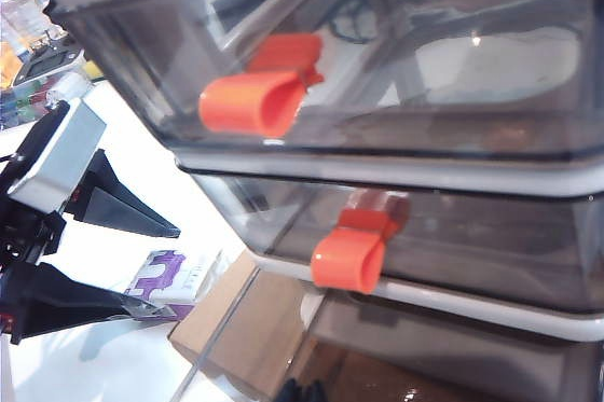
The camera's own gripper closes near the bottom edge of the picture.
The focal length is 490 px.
tool tip to the drawer at (497, 57), distance please
Options: 7.2 cm | 4.0 cm
7.2 cm
